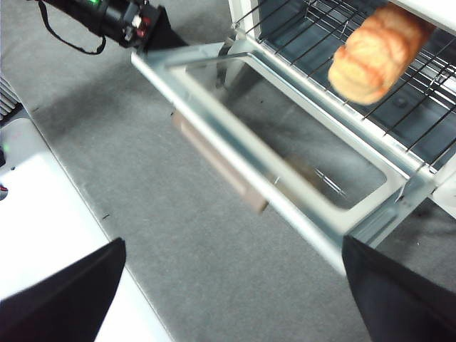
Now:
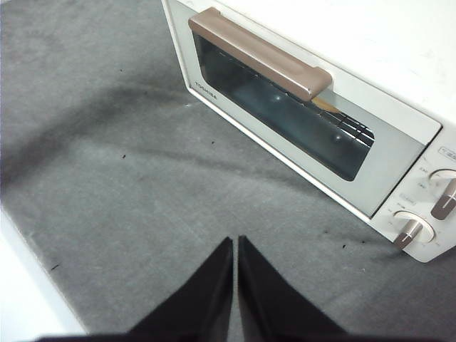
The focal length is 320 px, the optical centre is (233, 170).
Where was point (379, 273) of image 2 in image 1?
[435, 249]
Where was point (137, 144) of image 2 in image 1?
hidden
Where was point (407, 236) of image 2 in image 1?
out of view
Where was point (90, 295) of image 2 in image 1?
[138, 245]
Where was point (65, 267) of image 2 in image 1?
[115, 217]
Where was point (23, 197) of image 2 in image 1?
[77, 149]
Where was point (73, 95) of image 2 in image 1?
[123, 51]
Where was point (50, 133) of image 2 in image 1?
[102, 88]
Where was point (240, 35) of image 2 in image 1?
out of view
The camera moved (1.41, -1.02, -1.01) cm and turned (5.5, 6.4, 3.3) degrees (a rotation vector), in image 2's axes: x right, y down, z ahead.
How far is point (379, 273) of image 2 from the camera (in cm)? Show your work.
In image 1: (435, 249)
Lens distortion: small
Without the rotation = (435, 249) rotated by (-5.5, -6.4, -3.3) degrees = (397, 266)
Parallax in x = 397 - 379 = 18 px
Pixels from centre = 397 - 233 = 164 px
Depth = (focal length * move right - pixels from centre * move ahead) / parallax = (320 * 1.41 - 164 * (-1.01)) / 18 = (451.2 - (-165.64)) / 18 = 616.84 / 18 = 34.3 cm
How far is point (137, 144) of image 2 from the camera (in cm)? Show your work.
In image 1: hidden, so can't triangulate
Depth by eye: about 45.9 cm
